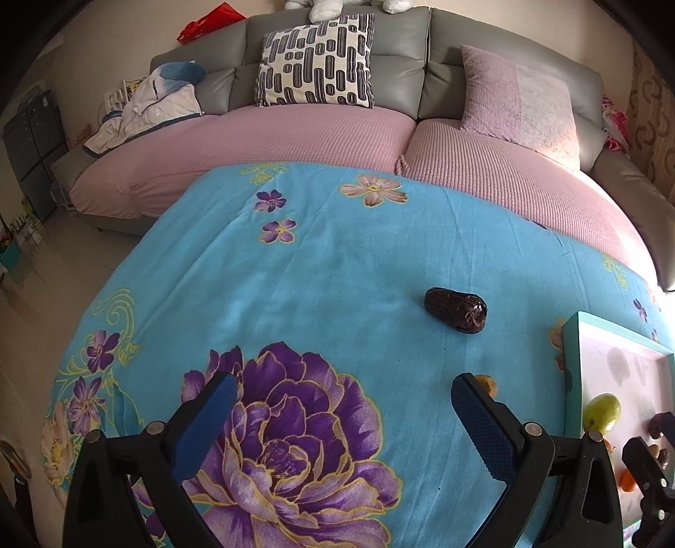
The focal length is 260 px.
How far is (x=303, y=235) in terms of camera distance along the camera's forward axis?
10.53 inches

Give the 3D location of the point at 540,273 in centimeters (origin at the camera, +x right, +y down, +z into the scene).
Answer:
(23.6, -2.8, 24.2)

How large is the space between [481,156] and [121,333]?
2.130 feet

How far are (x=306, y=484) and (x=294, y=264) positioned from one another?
18.9 centimetres

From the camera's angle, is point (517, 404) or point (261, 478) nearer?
point (261, 478)

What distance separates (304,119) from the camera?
0.527 m

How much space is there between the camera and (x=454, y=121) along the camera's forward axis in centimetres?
61.6

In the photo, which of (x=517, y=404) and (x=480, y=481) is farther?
(x=517, y=404)

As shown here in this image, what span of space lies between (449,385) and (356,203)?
22.8cm

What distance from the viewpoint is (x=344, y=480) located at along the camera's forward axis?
13.7 cm

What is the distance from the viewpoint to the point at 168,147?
1.798 feet

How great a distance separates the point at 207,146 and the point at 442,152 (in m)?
0.533

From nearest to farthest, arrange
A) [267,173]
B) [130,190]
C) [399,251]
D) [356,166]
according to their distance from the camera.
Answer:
[399,251], [267,173], [356,166], [130,190]

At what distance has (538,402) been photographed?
0.160m

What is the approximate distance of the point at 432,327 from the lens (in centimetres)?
20.7

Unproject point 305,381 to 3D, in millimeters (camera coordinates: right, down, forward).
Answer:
(-26, 60, 178)

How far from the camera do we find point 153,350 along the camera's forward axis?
0.182 m

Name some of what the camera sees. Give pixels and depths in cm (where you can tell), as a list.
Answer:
- sofa [338,122]: 51.1 cm
- blue floral cloth [295,269]: 24.0 cm
- dark wrinkled date [456,310]: 18.9 cm
- small brown fruit [487,385]
